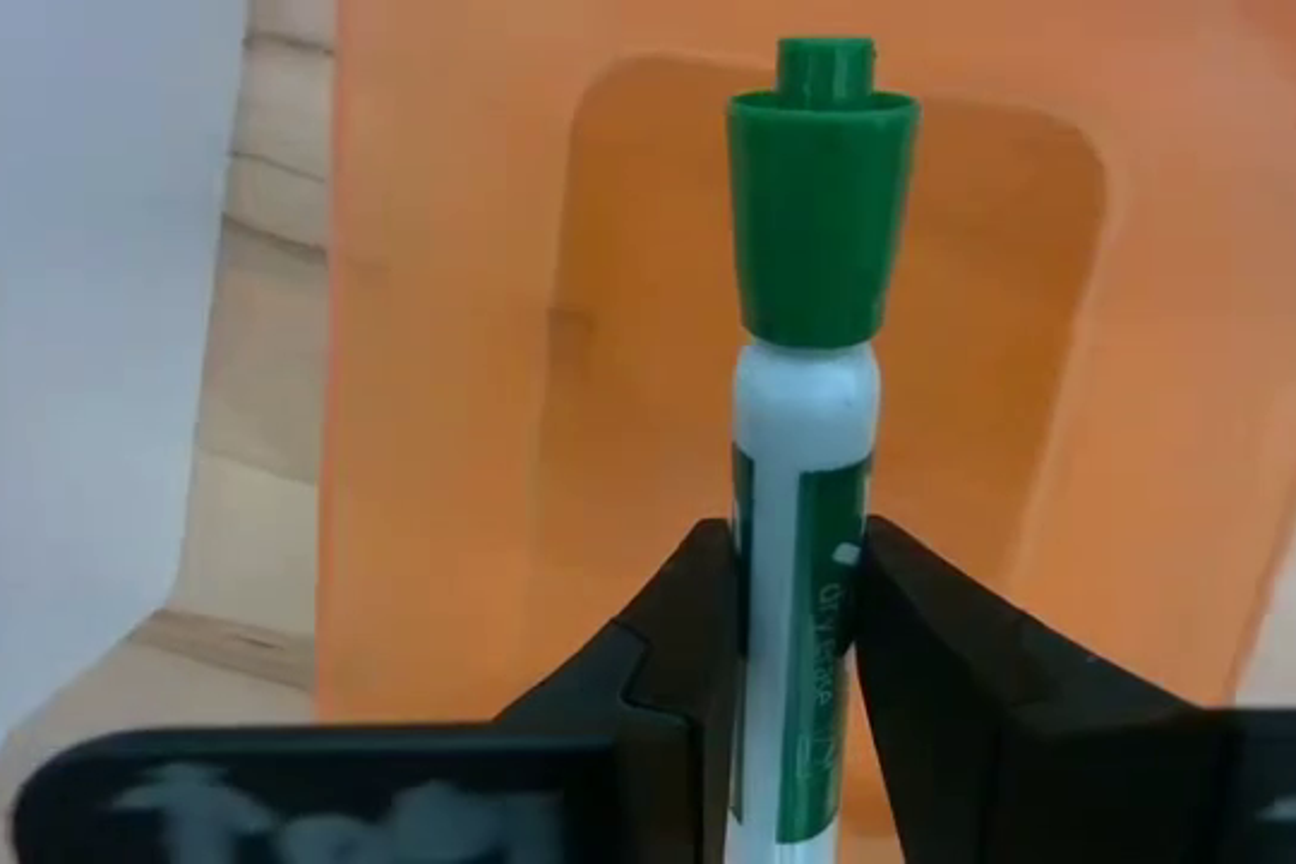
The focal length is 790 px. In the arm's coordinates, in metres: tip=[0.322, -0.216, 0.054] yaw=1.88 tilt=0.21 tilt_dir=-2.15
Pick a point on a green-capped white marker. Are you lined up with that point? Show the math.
Green-capped white marker: at (819, 133)
Spot straight below the gripper: (807, 560)
Gap right in the picture ≈ 0.002 m
Gap up in the picture ≈ 0.052 m
Picture right, in the arm's axes = (cos(yaw), sin(yaw)) = (cos(1.88), sin(1.88)) = (-0.304, 0.953)
Picture up, in the arm's axes = (-sin(yaw), cos(yaw)) = (-0.953, -0.304)
Move = gap right × picture right + gap up × picture up = 0.002 × (-0.304, 0.953) + 0.052 × (-0.953, -0.304) = (-0.050, -0.014) m
Target = tip + move = (0.322, -0.216) + (-0.050, -0.014) = (0.272, -0.230) m
Length of the move = √((-0.050)² + (-0.014)²) = 0.052 m
Lined up (within 0.02 m)? 0.052 ≥ 0.02, so no
